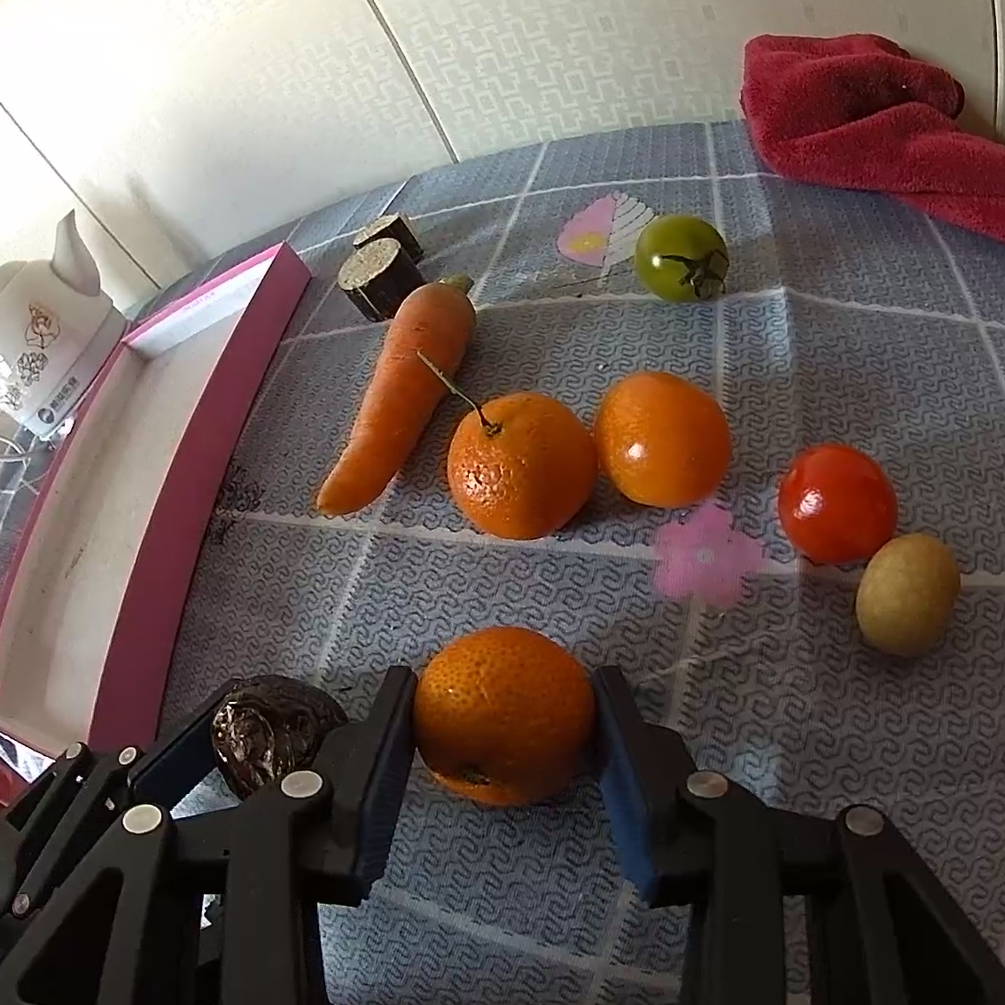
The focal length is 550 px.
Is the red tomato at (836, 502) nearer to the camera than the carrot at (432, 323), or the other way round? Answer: the red tomato
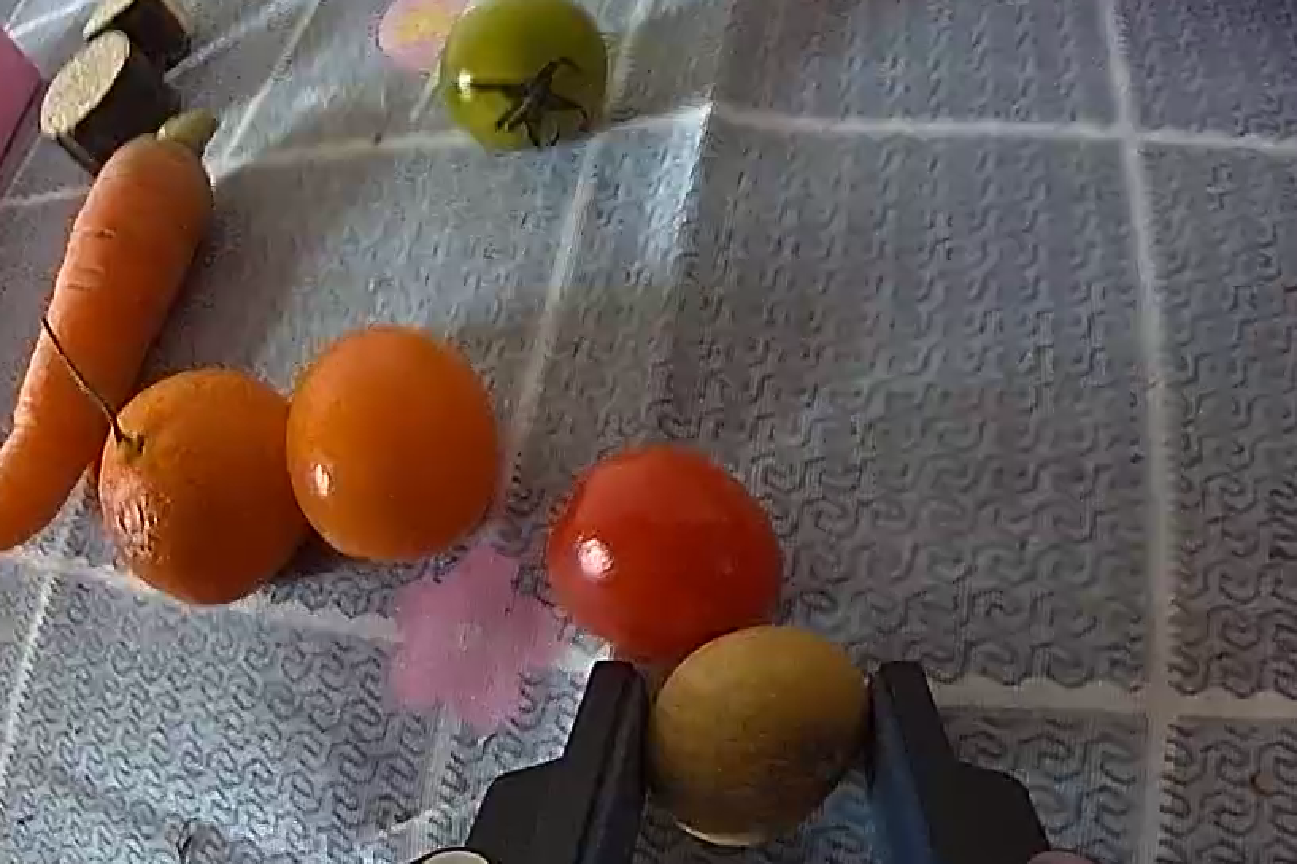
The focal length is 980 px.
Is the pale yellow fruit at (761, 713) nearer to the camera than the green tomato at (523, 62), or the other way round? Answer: the pale yellow fruit
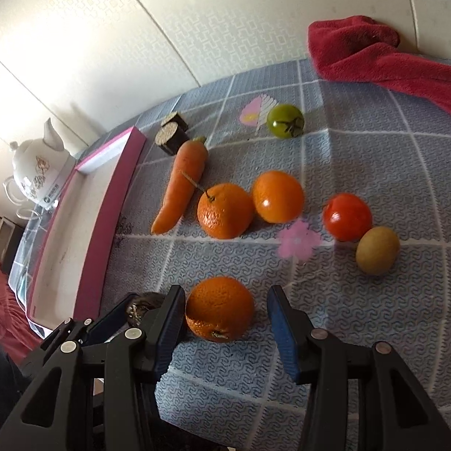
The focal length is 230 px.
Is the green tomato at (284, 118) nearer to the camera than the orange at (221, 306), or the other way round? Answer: the orange
